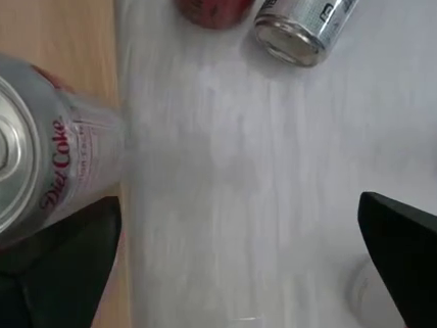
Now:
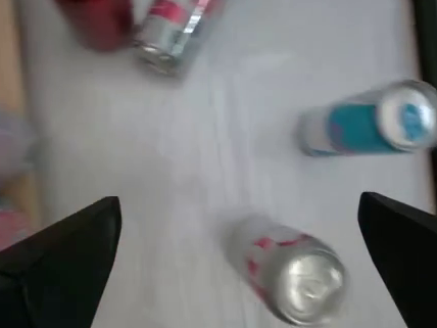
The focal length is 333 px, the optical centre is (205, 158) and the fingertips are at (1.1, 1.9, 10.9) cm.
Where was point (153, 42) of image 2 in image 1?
[291, 17]
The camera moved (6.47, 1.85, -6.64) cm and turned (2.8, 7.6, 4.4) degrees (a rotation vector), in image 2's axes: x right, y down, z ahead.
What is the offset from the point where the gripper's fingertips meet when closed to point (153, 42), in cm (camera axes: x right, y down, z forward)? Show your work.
Same point in image 1: (291, 17)
Lens distortion: small
Without the rotation = (291, 17) rotated by (-2.8, -7.6, -4.4) degrees = (234, 35)
Shift in x = 234 - 153 = 81 px
Pixels from centre = 234 - 205 = 29 px
Depth = (focal length · move right - pixels from centre · move ahead) / shift = (333 · 6.47 - 29 · (-6.64)) / 81 = (2154.51 - (-192.56)) / 81 = 2347.07 / 81 = 29.0 cm
Right of the camera = (x - centre x) · depth / focal length = (153 - 205) · 29.0 / 333 = -4.5 cm
Down from the camera = (y - centre y) · depth / focal length = (42 - 158) · 29.0 / 333 = -10.1 cm
Offset = (right, down, depth) - fingertips = (-4.5, -10.1, 29.0) - (1.1, 1.9, 10.9) = (-5.6, -12.0, 18.1) cm
Between the fingers? no
